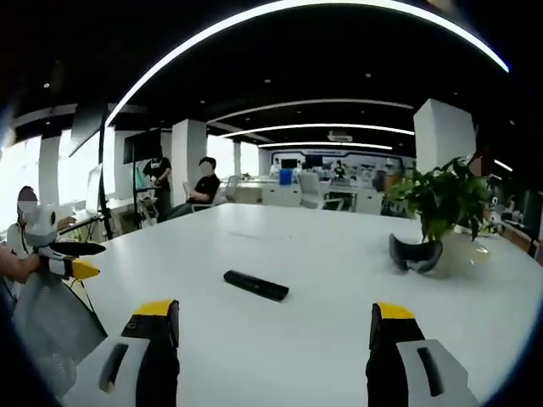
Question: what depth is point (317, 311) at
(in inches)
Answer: 11.3 in

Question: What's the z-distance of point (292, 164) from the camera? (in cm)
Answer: 541.9 cm

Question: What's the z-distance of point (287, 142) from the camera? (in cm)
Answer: 568.4 cm

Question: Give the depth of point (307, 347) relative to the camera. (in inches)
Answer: 8.2 in

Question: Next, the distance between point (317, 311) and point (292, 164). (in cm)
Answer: 549.0 cm

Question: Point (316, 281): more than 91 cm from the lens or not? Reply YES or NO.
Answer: NO

